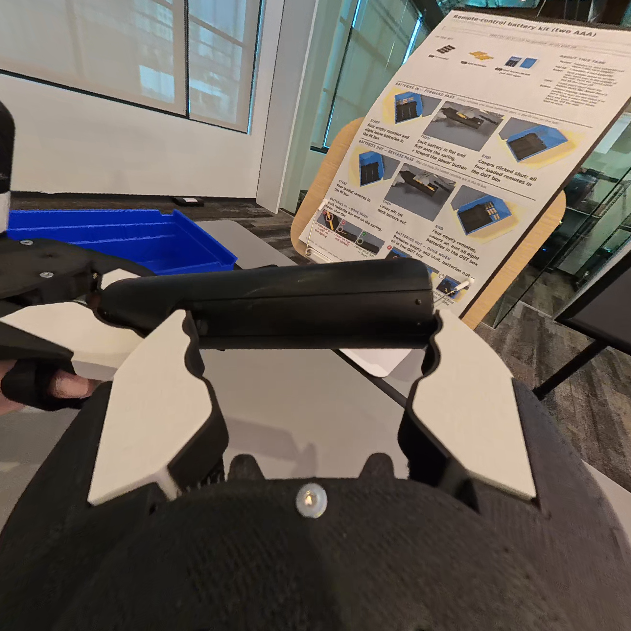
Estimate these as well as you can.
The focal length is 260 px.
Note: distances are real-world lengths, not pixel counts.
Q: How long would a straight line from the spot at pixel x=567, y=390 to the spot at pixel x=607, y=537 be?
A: 105.8 in.
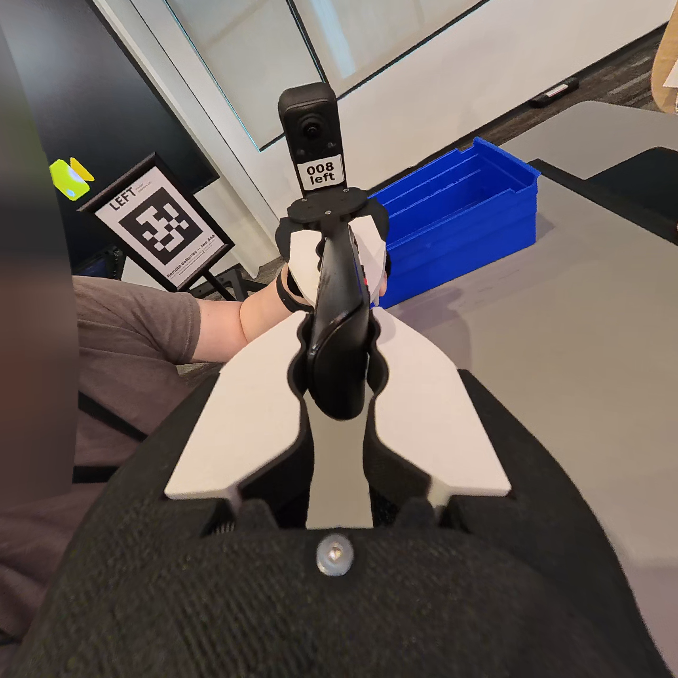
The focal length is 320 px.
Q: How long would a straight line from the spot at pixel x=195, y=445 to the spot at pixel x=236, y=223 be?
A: 115.2 in.
